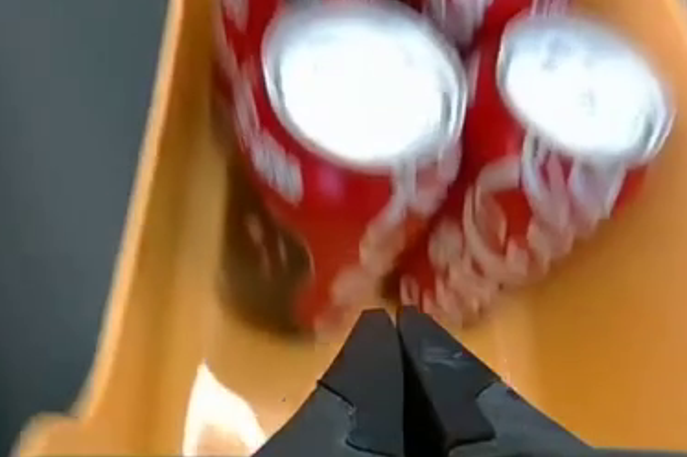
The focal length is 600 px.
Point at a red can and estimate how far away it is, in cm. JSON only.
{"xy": [570, 118], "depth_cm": 16.6}
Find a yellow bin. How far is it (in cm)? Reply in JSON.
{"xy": [660, 345], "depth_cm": 19.5}
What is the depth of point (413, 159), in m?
0.15
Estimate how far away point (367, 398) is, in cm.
7.1
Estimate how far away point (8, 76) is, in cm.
28.2
